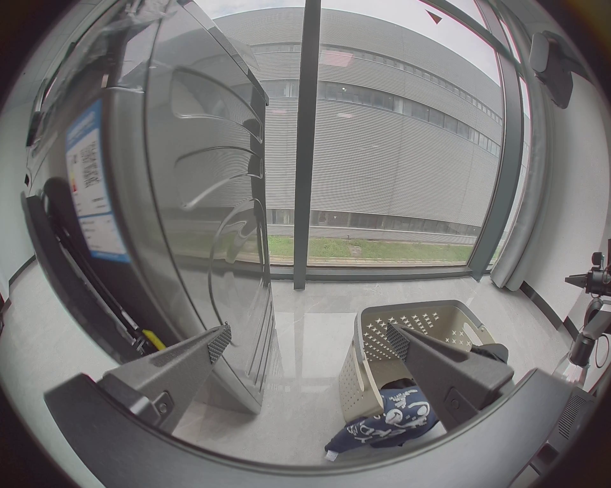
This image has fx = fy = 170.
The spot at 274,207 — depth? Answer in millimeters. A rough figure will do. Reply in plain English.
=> The photo places the spot at 274,207 at a depth of 856 mm.
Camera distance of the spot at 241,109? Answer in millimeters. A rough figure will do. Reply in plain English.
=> Along the camera's viewing axis, the spot at 241,109 is 212 mm out.
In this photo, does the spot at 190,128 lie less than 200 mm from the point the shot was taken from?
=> yes
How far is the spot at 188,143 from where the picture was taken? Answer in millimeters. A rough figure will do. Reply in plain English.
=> The range from the camera to the spot at 188,143 is 118 mm.
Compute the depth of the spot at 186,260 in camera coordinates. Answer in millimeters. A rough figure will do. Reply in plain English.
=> In this image, the depth of the spot at 186,260 is roughly 136 mm.
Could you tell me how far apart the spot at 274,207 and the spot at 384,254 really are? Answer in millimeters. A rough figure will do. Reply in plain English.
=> The 3D distance between the spot at 274,207 and the spot at 384,254 comes to 757 mm.
